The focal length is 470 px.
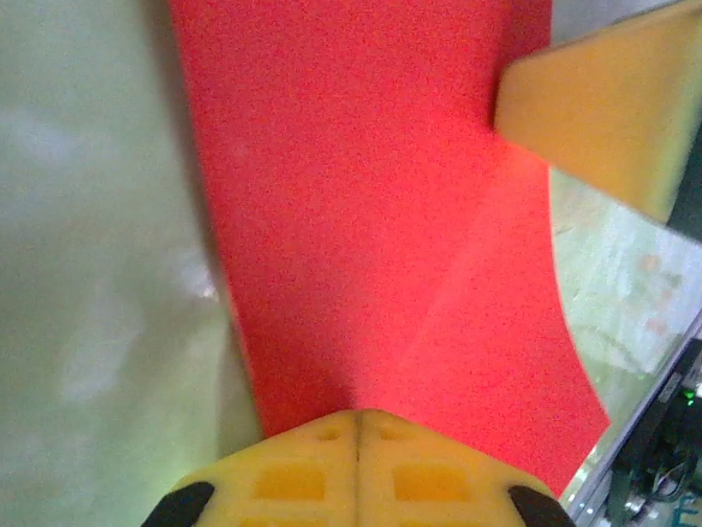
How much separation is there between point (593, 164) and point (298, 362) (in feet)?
0.213

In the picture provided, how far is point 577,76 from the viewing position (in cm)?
8.6

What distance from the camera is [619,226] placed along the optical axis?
18.9 centimetres

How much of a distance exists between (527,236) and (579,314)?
74 mm

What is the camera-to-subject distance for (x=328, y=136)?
0.236 ft

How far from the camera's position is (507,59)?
99 mm

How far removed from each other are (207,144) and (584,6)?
0.378 ft

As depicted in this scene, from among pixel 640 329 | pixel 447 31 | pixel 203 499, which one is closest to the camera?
pixel 203 499

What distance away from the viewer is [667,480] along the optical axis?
0.325 meters

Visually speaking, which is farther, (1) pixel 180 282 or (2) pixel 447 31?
(2) pixel 447 31

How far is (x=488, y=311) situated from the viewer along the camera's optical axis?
119 millimetres

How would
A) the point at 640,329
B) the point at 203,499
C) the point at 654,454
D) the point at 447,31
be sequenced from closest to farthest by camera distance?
the point at 203,499 → the point at 447,31 → the point at 640,329 → the point at 654,454

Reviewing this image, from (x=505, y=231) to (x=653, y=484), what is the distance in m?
0.304

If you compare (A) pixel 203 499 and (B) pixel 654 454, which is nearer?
(A) pixel 203 499

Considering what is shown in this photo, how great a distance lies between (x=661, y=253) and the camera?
0.253 metres

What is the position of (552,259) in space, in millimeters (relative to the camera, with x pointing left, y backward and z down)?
(-59, -139, -1)

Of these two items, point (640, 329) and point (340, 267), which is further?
point (640, 329)

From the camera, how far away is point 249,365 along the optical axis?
7.3 centimetres

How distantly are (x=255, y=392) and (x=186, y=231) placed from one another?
0.095 feet

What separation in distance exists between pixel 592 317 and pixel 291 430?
0.153 metres

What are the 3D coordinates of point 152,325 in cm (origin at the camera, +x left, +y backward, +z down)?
(2.5, -6.0, 0.8)

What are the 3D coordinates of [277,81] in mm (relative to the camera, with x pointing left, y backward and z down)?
(10, -63, -25)

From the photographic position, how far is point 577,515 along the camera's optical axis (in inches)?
10.08
